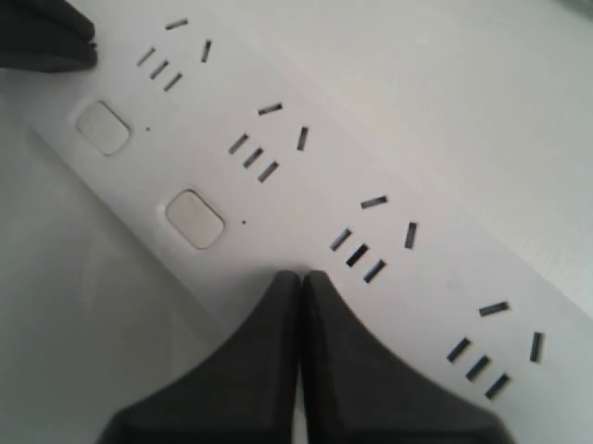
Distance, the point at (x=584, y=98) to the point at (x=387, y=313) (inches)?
3.5 inches
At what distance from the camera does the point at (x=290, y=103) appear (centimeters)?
13.5 centimeters
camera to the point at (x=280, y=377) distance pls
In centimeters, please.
6.8 centimeters
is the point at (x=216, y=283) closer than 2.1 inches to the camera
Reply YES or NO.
NO
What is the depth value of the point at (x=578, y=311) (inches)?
4.7 inches
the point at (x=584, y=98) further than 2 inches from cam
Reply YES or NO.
YES
